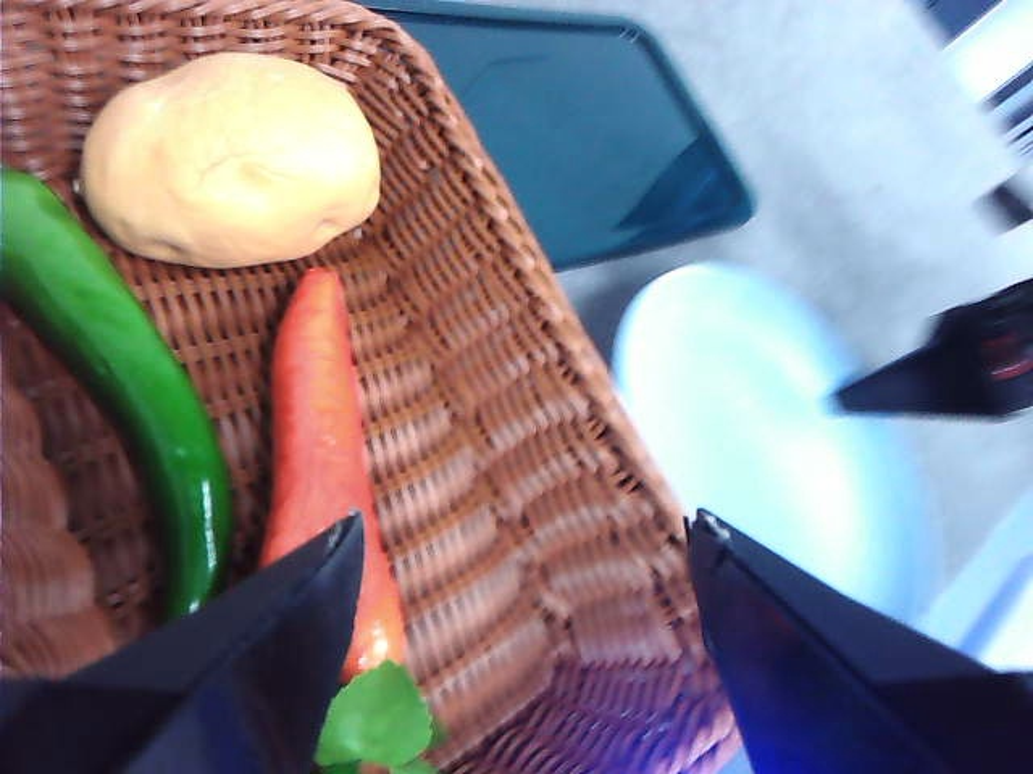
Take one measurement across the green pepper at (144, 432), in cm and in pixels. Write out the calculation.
Real size ≈ 13.0 cm
Edges: (9, 167), (220, 579)
Apparent size = √((220 − 9)² + (579 − 167)²) = 463 px
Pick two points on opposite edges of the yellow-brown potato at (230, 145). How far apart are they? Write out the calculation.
Real size ≈ 6.7 cm
Edges: (230, 52), (230, 268)
Apparent size = 268 − 52 = 216 px
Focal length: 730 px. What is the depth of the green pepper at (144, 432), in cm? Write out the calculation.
Depth = focal length × real size / apparent size = 730 × 13.0 / 463 = 20.5 cm
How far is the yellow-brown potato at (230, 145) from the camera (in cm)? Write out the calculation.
Depth = focal length × real size / apparent size = 730 × 6.7 / 216 = 22.6 cm
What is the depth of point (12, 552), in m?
0.164
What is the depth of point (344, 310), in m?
0.263
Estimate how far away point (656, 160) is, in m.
0.448
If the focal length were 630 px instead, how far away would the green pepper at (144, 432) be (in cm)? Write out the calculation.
Depth = focal length × real size / apparent size = 630 × 13.0 / 463 = 17.7 cm
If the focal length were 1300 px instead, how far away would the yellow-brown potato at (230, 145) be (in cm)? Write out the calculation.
Depth = focal length × real size / apparent size = 1300 × 6.7 / 216 = 40.3 cm
